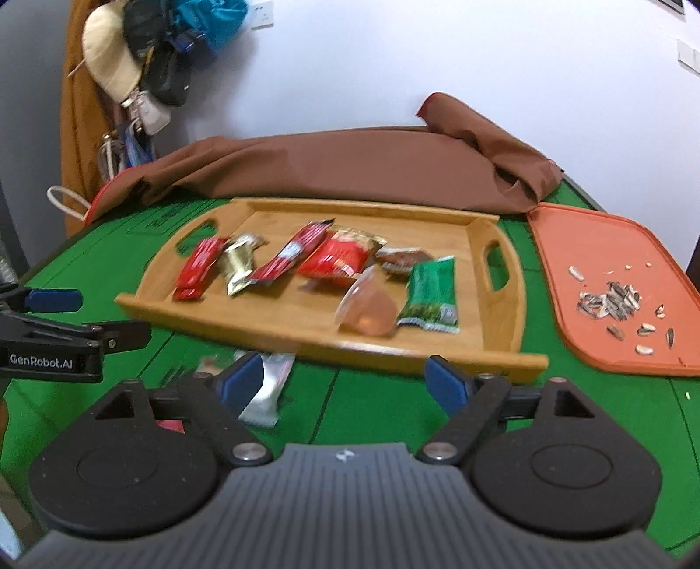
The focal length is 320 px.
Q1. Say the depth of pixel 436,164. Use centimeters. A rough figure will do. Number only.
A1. 51

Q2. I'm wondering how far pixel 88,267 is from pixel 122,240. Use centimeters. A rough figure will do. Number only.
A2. 8

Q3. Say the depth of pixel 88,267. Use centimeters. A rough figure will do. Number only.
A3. 39

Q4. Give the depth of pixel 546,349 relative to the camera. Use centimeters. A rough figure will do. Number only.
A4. 24

